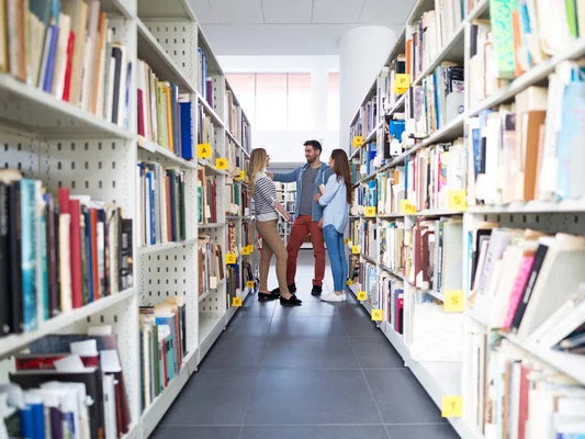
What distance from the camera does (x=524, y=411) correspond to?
1094mm

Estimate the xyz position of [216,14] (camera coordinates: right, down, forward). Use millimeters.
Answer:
(-882, -2391, 5030)

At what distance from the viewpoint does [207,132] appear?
9.36 ft

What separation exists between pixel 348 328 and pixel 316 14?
362cm

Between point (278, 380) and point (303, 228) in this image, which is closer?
point (278, 380)

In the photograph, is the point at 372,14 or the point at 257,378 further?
the point at 372,14

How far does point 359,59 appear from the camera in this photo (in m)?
5.26

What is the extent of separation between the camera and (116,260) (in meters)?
1.34

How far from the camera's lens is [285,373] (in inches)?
89.0

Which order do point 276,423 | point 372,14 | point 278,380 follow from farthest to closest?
point 372,14 → point 278,380 → point 276,423

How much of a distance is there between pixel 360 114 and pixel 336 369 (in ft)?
9.33

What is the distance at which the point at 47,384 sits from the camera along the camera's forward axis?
1.13 metres

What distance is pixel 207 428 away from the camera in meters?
1.68

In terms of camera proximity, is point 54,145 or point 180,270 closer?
point 54,145

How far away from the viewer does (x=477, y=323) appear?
147 cm

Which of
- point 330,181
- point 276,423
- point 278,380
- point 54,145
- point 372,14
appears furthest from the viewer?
point 372,14

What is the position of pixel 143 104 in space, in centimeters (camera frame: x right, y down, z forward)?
(-58, -45, 169)

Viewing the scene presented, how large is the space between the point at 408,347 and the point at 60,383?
1.66m

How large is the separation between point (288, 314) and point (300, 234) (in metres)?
1.14

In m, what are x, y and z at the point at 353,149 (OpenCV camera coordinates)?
(0.72, -0.82, 5.02)

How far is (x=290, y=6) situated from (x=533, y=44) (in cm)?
417

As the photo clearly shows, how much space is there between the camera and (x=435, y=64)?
201 cm

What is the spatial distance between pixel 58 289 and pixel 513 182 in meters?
1.20
